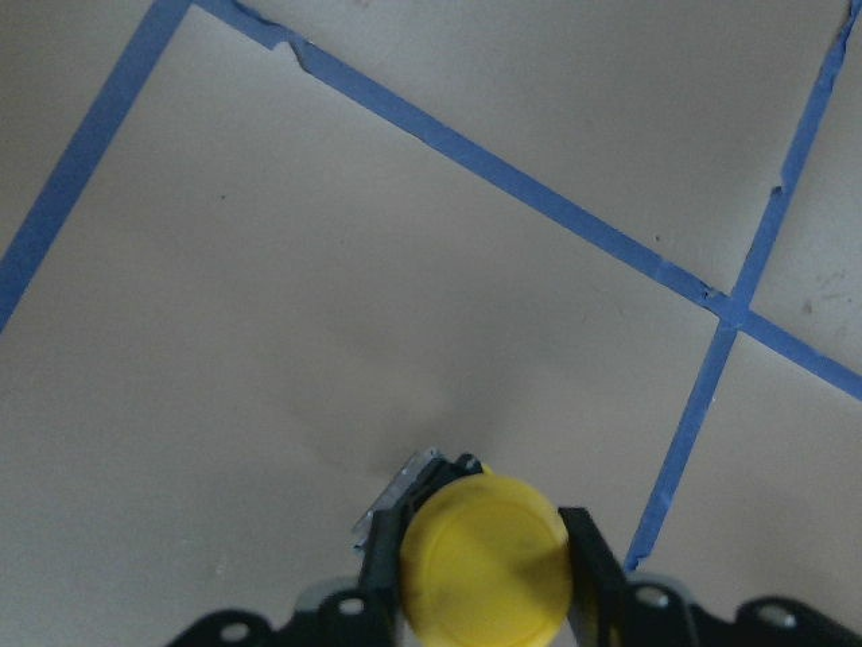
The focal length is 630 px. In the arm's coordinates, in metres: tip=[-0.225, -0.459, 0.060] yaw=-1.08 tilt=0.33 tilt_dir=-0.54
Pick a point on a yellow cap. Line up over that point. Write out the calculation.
Yellow cap: pixel (486, 572)
Spot straight below the gripper: (480, 550)
Error right in the image ≈ -0.007 m
Error up in the image ≈ 0.002 m
Image right, in the arm's axes = (cos(yaw), sin(yaw)) = (cos(-1.08), sin(-1.08)) = (0.471, -0.882)
Image up, in the arm's axes = (-sin(yaw), cos(yaw)) = (0.882, 0.471)
Move = error right × image right + error up × image up = -0.007 × (0.471, -0.882) + 0.002 × (0.882, 0.471) = (-0.002, 0.007) m
Goal = tip + move = (-0.225, -0.459) + (-0.002, 0.007) = (-0.227, -0.452) m
Distance to move = √((-0.002)² + 0.007²) = 0.007 m
Already lined up (within 0.02 m)? 0.007 < 0.02, so yes
